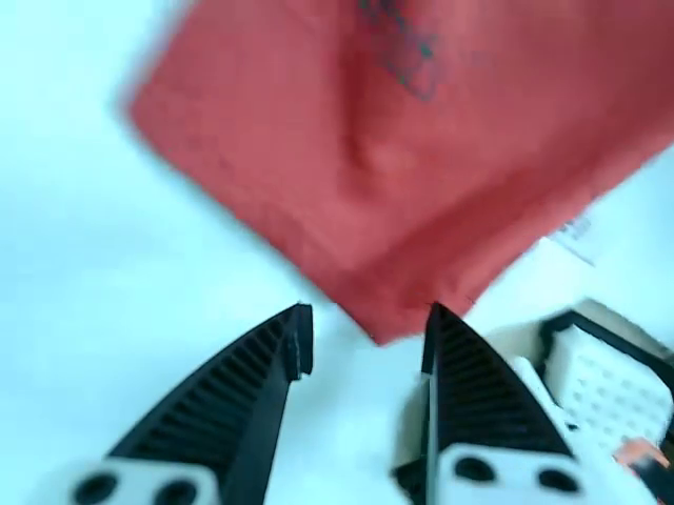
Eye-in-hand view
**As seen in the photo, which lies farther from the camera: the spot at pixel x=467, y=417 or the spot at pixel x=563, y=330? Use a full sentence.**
Of the spot at pixel x=467, y=417 and the spot at pixel x=563, y=330, the camera is farther from the spot at pixel x=563, y=330.

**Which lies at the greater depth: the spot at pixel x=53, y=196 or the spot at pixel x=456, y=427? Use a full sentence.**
Between the spot at pixel x=53, y=196 and the spot at pixel x=456, y=427, the more distant from the lens is the spot at pixel x=53, y=196.

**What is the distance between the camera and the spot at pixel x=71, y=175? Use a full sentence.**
The distance from the camera to the spot at pixel x=71, y=175 is 16.6 cm.

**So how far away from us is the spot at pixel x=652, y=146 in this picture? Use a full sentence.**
The camera sees the spot at pixel x=652, y=146 at a depth of 16.8 cm.

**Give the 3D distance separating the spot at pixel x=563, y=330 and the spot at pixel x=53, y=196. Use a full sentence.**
Going straight from the spot at pixel x=563, y=330 to the spot at pixel x=53, y=196 covers 20.7 cm.

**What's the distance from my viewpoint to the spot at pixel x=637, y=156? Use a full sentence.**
Looking through the camera, the spot at pixel x=637, y=156 is about 17.0 cm away.

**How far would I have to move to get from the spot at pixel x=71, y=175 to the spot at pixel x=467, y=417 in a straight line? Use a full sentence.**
The estimated distance from the spot at pixel x=467, y=417 to the spot at pixel x=71, y=175 is 14.9 cm.

